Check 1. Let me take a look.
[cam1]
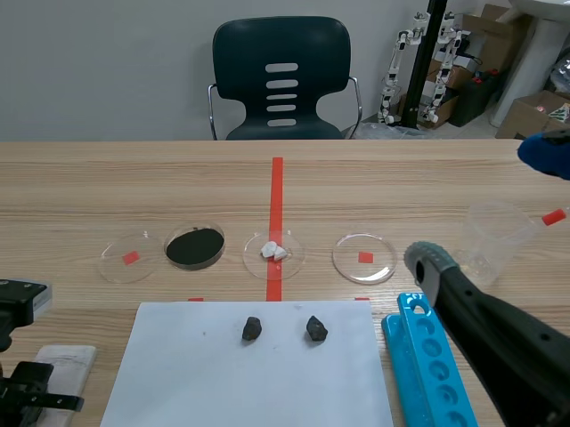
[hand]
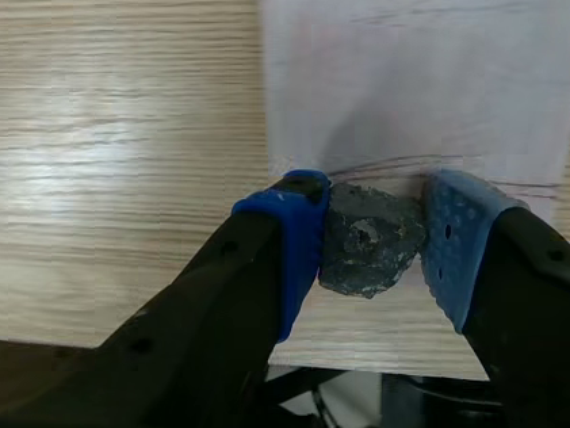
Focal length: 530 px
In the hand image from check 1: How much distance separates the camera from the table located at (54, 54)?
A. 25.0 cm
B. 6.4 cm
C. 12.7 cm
C. 12.7 cm
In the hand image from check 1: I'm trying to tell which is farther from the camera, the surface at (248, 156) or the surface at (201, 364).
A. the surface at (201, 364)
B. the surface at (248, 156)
B. the surface at (248, 156)
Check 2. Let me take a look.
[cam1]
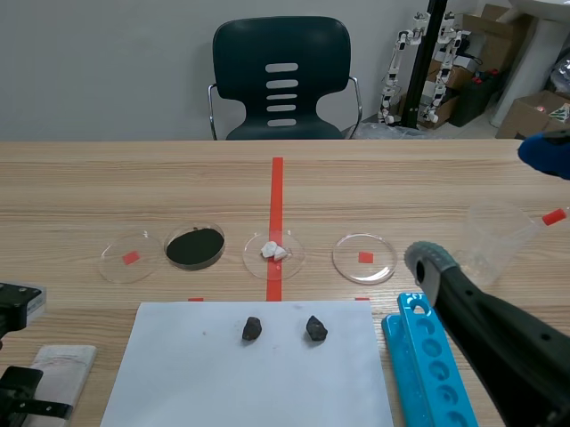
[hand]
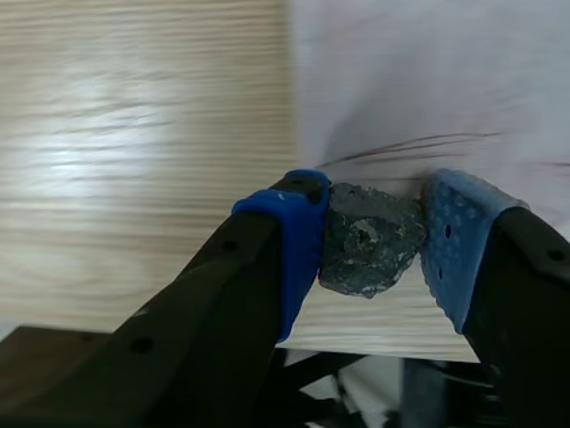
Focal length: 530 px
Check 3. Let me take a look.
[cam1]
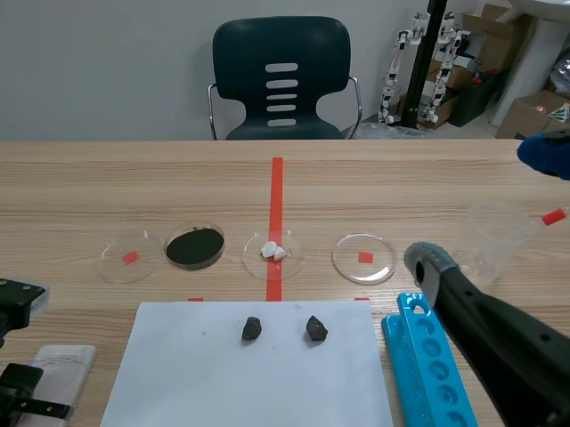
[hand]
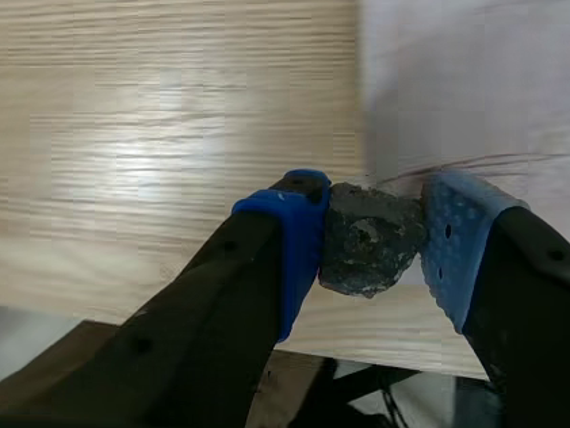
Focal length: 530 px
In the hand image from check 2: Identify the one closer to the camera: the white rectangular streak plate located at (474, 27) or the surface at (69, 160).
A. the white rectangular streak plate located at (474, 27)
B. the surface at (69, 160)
A. the white rectangular streak plate located at (474, 27)
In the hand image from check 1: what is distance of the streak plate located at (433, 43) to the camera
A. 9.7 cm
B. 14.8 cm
A. 9.7 cm
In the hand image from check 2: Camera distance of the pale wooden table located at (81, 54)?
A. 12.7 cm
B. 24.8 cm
A. 12.7 cm
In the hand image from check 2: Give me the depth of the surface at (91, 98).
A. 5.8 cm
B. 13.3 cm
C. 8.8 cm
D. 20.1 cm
B. 13.3 cm
